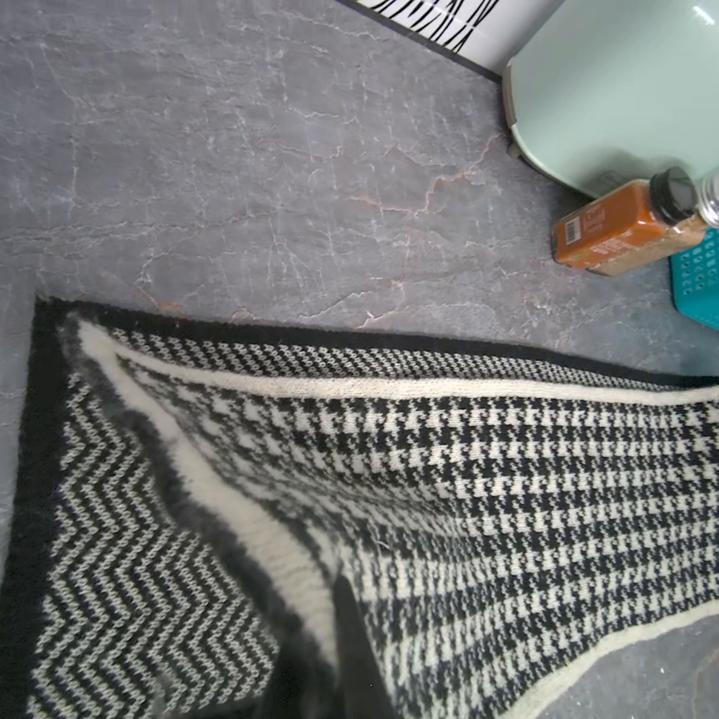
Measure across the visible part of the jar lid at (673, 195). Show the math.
Physical span ≈ 4.0 cm
Edge pixels: (662, 172), (685, 218)
Span in the image = √((685 - 662)² + (218 - 172)²) = 51 px
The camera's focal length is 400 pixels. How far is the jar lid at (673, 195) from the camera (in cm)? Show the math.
Distance = focal length × physical span / span in the image = 400 × 4.0 / 51 = 31.4 cm
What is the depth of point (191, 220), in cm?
27.5
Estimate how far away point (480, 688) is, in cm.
29.9
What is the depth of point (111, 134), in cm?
26.3
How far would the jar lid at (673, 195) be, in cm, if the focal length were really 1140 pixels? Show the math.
Distance = focal length × physical span / span in the image = 1140 × 4.0 / 51 = 89.4 cm
